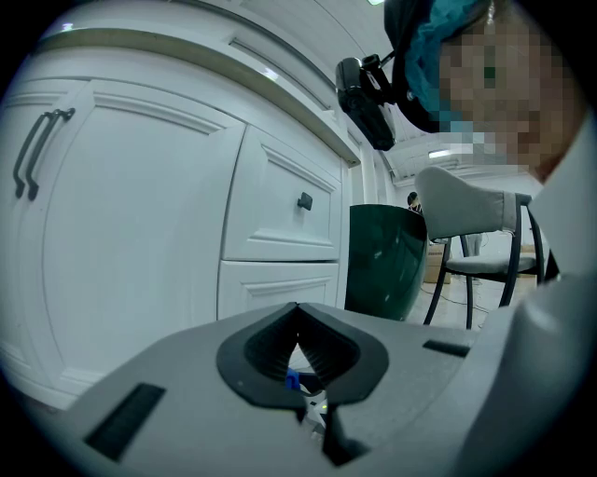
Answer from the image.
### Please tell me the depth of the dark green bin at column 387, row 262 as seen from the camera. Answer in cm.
66.4

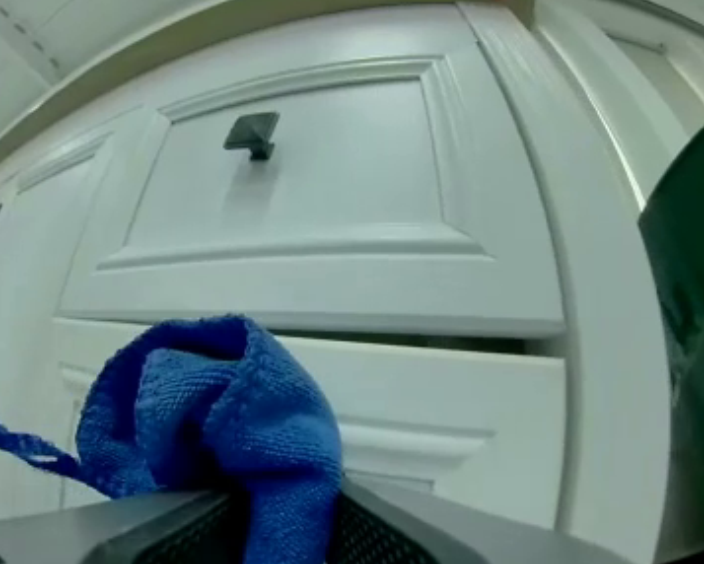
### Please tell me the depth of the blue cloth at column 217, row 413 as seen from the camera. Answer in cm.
7.5

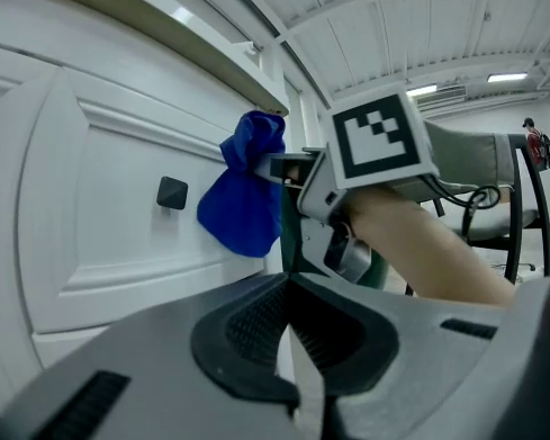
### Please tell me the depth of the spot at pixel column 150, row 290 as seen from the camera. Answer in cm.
14.7

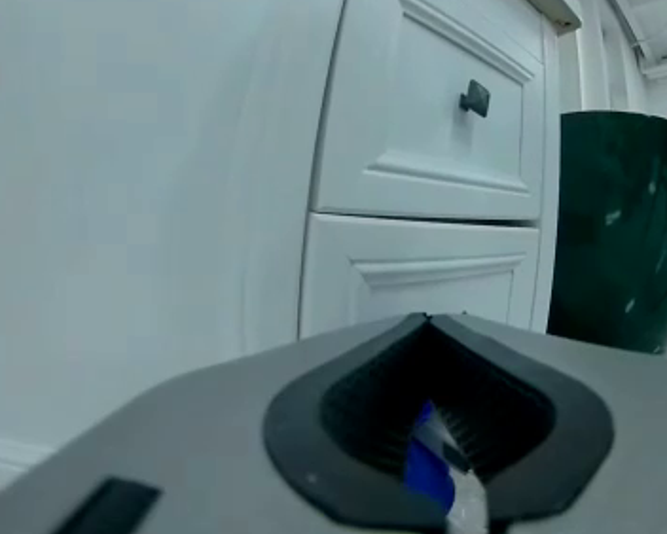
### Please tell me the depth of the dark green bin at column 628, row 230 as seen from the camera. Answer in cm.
45.2

